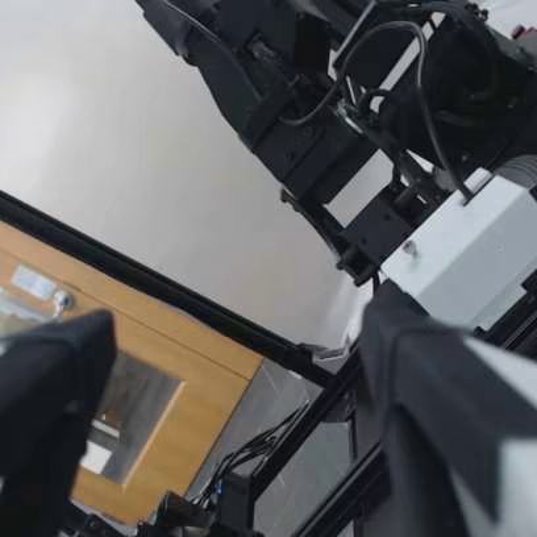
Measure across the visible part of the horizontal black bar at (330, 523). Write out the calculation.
Actual size ≈ 2.6 cm
Edge pixels: (315, 510), (339, 531)
Size in pixels = √((339 - 315)² + (531 - 510)²) = 32 px
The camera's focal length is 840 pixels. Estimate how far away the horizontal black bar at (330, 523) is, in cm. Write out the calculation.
Depth = focal length · actual size / size in pixels = 840 · 2.6 / 32 = 68.2 cm
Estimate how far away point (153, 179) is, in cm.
83.6
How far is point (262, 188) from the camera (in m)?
0.837
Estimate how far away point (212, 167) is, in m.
0.831
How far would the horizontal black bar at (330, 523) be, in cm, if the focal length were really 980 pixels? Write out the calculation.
Depth = focal length · actual size / size in pixels = 980 · 2.6 / 32 = 79.6 cm
